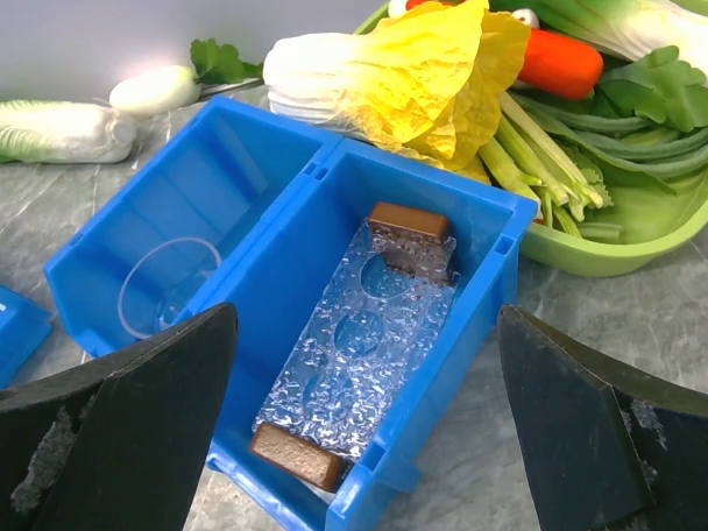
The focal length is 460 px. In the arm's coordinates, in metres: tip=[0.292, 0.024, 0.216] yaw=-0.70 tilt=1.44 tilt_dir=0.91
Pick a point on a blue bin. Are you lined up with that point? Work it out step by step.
Blue bin: at (275, 275)
Where the gripper would land, going straight down: (421, 396)
Offset right in the image ≈ -0.104 m
Offset up in the image ≈ 0.097 m
Image right, in the arm's axes = (cos(yaw), sin(yaw)) = (cos(-0.70), sin(-0.70)) = (0.765, -0.644)
Image up, in the arm's axes = (-sin(yaw), cos(yaw)) = (0.644, 0.765)
Move = offset right × image right + offset up × image up = -0.104 × (0.765, -0.644) + 0.097 × (0.644, 0.765) = (-0.017, 0.141) m
Target = tip + move = (0.292, 0.024) + (-0.017, 0.141) = (0.275, 0.165) m
Distance to move = √((-0.017)² + 0.141²) = 0.142 m
Lined up (within 0.02 m)? 0.142 ≥ 0.02, so no
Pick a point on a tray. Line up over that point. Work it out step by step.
Tray: at (658, 226)
Where the gripper would land, going straight down: (421, 396)
Offset right in the image ≈ 0.175 m
Offset up in the image ≈ 0.148 m
Image right, in the arm's axes = (cos(yaw), sin(yaw)) = (cos(-0.70), sin(-0.70)) = (0.765, -0.644)
Image up, in the arm's axes = (-sin(yaw), cos(yaw)) = (0.644, 0.765)
Move = offset right × image right + offset up × image up = 0.175 × (0.765, -0.644) + 0.148 × (0.644, 0.765) = (0.229, 0.001) m
Target = tip + move = (0.292, 0.024) + (0.229, 0.001) = (0.521, 0.025) m
Distance to move = √(0.229² + 0.001²) = 0.229 m
Lined up already (within 0.02 m)? 0.229 ≥ 0.02, so no
